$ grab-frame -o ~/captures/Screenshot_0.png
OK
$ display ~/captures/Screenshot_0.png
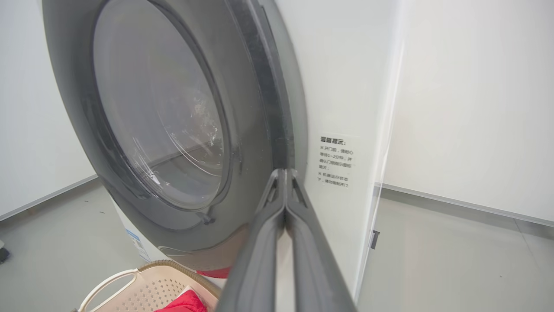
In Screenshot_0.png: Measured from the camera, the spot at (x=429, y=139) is 67.4 centimetres away.
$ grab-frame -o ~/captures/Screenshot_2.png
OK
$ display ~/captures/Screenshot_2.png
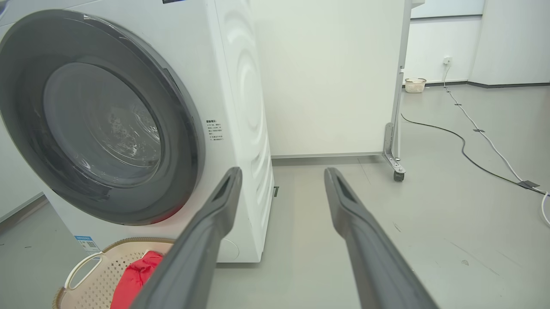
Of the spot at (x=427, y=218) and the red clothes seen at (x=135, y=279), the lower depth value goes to the red clothes seen at (x=135, y=279).
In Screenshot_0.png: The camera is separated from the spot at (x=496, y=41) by 50.0 centimetres.
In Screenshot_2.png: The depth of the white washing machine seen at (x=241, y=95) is 50.2 centimetres.
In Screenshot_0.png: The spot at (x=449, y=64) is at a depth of 56.8 centimetres.
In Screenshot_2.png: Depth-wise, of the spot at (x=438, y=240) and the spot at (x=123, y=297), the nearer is the spot at (x=123, y=297).
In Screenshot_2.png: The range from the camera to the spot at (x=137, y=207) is 48.7 centimetres.
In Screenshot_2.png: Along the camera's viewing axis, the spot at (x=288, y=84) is 93.4 centimetres out.
